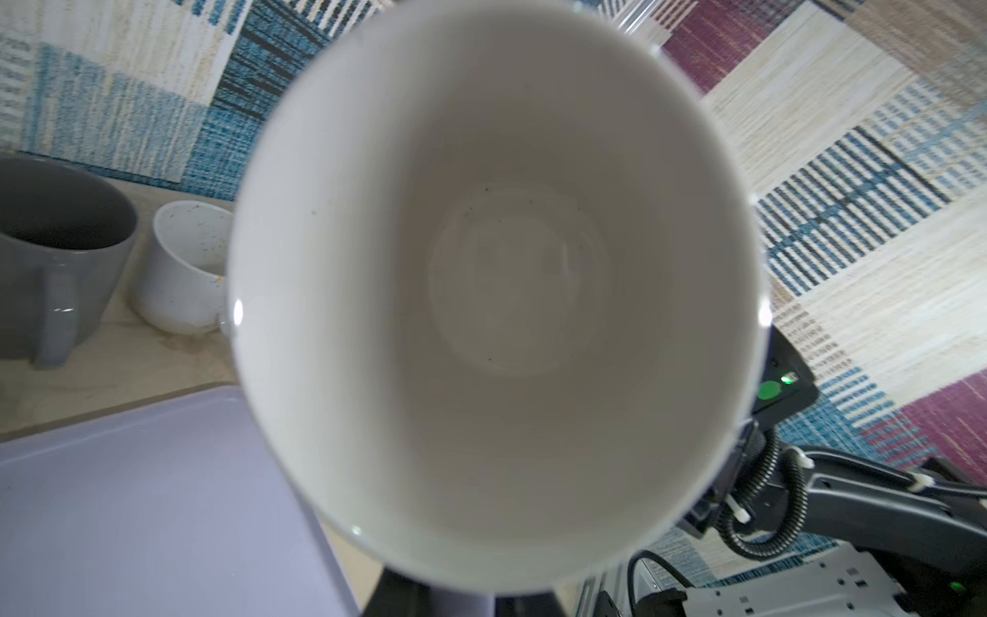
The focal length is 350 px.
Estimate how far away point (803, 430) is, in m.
0.59
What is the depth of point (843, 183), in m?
0.56
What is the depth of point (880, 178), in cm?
54.1
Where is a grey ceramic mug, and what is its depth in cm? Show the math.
Pixel: (67, 217)
Endpoints: (68, 166), (68, 354)
Apparent span = 354 - 166 = 188 px
Actual span ≈ 12.4 cm
Depth = focal length · actual span / apparent span = 350 · 12.4 / 188 = 23.1 cm
